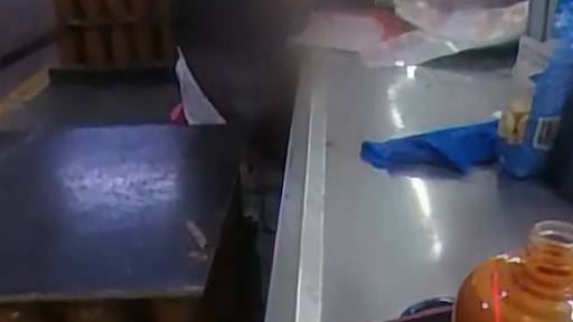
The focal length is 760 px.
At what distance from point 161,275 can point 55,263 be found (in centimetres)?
25.5

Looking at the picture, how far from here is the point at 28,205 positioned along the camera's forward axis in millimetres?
1355

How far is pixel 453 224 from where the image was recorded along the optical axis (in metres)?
0.882

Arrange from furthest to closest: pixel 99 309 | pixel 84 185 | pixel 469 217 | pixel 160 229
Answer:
pixel 84 185 → pixel 160 229 → pixel 99 309 → pixel 469 217

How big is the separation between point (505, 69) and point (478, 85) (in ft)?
0.181

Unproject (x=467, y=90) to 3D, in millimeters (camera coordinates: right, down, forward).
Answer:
(301, -118, 1240)

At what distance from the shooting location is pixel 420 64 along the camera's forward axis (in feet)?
4.161

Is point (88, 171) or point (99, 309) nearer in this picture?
point (99, 309)

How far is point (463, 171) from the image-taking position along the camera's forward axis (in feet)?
2.866

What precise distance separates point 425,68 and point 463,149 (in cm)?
40.7

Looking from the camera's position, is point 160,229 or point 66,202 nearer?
point 160,229

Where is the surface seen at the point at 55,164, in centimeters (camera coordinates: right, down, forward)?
(-42.3, 0.7, 141.9)

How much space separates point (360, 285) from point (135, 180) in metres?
0.507

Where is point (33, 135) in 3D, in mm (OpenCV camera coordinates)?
(-477, -48, 1459)

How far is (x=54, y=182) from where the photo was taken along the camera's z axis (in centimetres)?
139.5

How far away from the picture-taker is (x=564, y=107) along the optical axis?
81.0 centimetres

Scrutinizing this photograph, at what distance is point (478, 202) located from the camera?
0.854 meters

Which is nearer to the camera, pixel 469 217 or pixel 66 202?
pixel 469 217

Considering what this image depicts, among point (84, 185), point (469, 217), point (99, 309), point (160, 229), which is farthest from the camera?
point (84, 185)

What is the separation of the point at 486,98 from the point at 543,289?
0.944 meters

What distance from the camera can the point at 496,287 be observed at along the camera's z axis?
13.34 inches

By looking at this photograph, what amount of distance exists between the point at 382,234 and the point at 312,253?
0.149 metres

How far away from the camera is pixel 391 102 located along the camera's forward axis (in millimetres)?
1296
